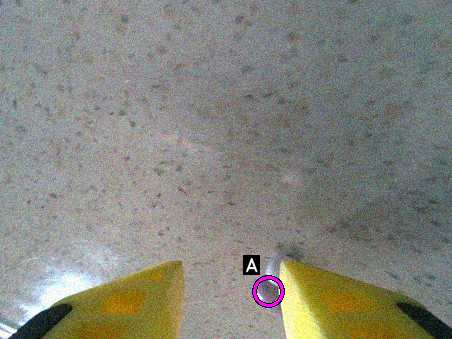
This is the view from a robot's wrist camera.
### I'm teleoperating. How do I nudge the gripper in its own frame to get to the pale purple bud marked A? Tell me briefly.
Move 1.5 centimetres right, 2.2 centimetres down and 1.2 centimetres forward.

